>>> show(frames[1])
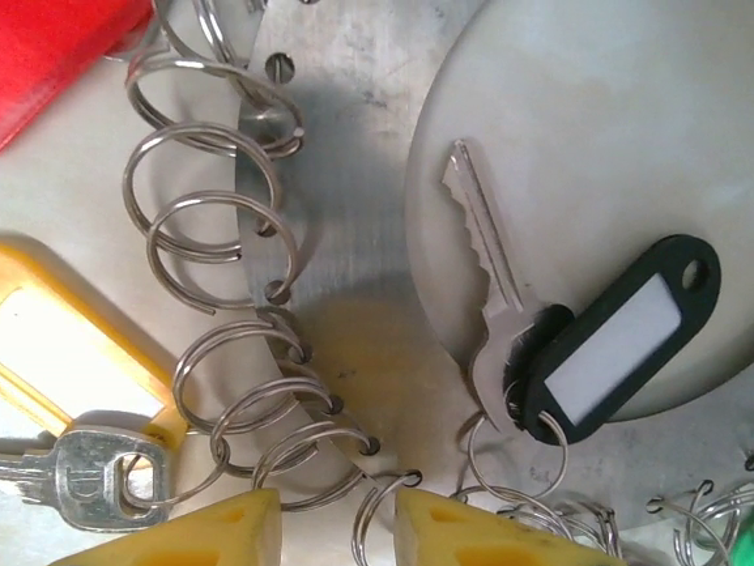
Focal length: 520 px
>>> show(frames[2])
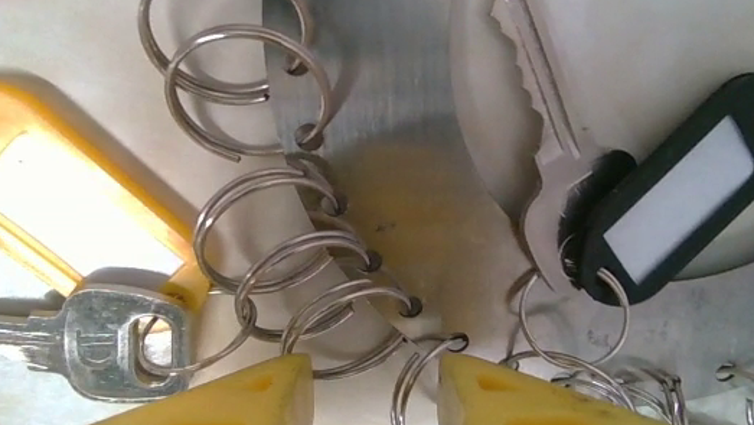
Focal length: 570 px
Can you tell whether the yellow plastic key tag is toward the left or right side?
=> left
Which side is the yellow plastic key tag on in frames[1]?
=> left
